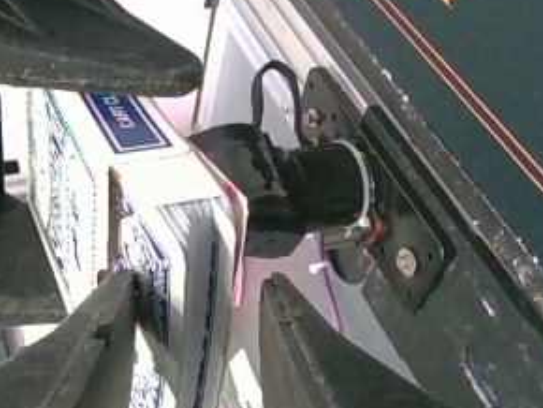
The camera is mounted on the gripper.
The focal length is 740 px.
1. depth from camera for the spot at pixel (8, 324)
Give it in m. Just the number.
0.199
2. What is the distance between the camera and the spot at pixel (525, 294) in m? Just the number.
0.423
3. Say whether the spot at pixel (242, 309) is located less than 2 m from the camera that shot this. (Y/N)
Y
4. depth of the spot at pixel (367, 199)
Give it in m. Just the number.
0.523
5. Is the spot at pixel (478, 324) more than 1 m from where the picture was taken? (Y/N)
N
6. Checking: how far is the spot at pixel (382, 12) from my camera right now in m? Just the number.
0.493
